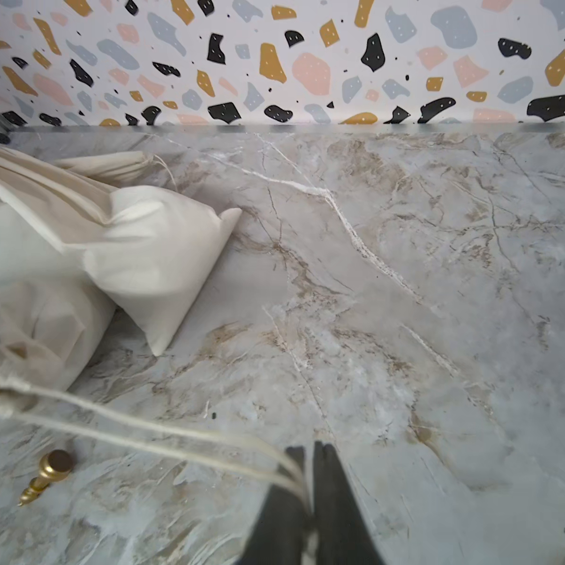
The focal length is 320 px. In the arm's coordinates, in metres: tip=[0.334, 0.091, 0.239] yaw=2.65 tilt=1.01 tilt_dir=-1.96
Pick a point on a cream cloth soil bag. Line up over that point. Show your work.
Cream cloth soil bag: at (143, 238)
Where the gripper would land: (352, 477)
Offset right in the picture ≈ -0.198 m
Offset up in the picture ≈ 0.197 m
Picture right, in the arm's axes = (cos(yaw), sin(yaw)) = (cos(2.65), sin(2.65)) = (-0.882, 0.472)
Picture up, in the arm's axes = (-sin(yaw), cos(yaw)) = (-0.472, -0.882)
Move = offset right * picture right + offset up * picture up = -0.198 * (-0.882, 0.472) + 0.197 * (-0.472, -0.882) = (0.082, -0.267) m
Goal = tip + move = (0.334, 0.091) + (0.082, -0.267) = (0.416, -0.176) m
Distance to move = sqrt(0.082^2 + (-0.267)^2) = 0.279 m
Lined up to begin with (within 0.02 m)? 0.279 >= 0.02, so no
